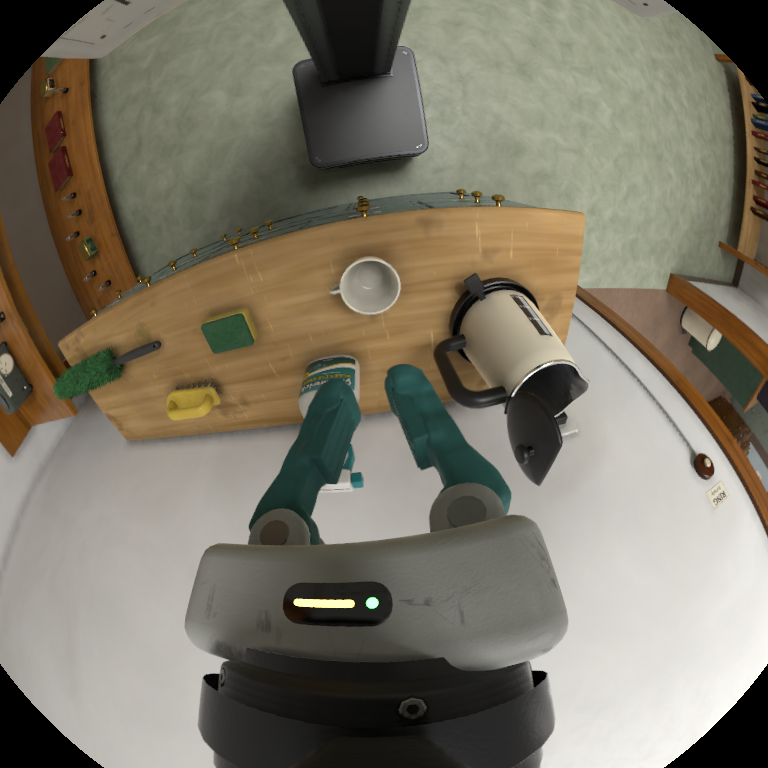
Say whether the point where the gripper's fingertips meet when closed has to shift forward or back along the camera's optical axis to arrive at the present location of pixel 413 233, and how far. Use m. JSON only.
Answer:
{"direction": "forward", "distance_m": 0.278}

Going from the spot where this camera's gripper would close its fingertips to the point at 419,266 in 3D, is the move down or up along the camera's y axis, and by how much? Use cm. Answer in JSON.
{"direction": "up", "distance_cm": 19.5}

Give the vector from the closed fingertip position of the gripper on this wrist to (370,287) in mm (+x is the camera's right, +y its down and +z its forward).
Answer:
(-17, -162, 329)

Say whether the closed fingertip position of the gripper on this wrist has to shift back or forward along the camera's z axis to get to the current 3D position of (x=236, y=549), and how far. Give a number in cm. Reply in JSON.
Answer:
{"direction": "back", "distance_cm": 7.5}

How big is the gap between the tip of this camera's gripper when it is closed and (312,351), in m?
0.43

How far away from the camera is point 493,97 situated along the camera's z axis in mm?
710

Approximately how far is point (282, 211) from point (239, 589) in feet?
4.35

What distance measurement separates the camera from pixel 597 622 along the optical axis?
23.6cm

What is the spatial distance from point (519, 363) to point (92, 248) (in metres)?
1.69

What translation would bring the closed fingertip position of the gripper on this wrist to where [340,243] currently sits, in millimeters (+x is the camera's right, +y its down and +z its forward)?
(-62, -222, 282)

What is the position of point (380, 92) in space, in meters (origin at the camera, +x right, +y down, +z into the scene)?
(-0.011, -0.938, 0.579)

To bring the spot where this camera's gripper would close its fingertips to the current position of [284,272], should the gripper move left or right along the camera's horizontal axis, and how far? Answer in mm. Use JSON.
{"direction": "left", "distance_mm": 158}

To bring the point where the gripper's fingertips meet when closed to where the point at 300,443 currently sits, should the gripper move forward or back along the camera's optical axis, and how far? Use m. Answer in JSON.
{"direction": "back", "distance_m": 0.026}

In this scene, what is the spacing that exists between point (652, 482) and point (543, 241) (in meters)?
0.52

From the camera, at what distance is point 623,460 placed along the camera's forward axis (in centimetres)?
43.4

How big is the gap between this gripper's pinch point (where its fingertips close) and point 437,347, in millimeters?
344

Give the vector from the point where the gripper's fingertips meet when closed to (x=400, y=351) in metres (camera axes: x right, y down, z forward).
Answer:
(0.036, -0.066, 0.420)

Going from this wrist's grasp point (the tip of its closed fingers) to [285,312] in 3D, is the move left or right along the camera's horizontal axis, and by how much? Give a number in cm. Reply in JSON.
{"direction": "left", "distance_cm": 16.8}

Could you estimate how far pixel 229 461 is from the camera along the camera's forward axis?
0.59 metres

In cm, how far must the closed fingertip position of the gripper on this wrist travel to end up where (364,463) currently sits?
45.9
